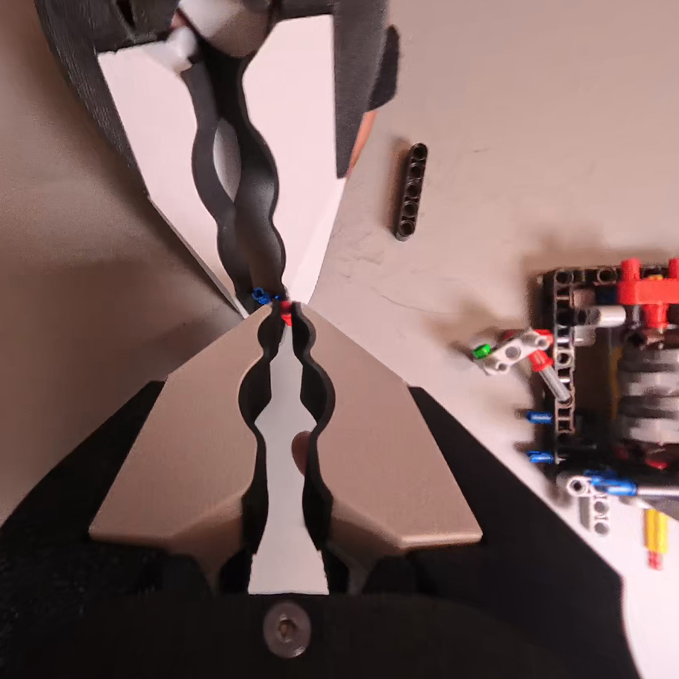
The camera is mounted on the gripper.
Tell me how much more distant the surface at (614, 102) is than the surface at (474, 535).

5 in.

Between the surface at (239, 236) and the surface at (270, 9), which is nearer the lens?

The surface at (270, 9).

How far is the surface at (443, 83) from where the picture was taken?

7 in.

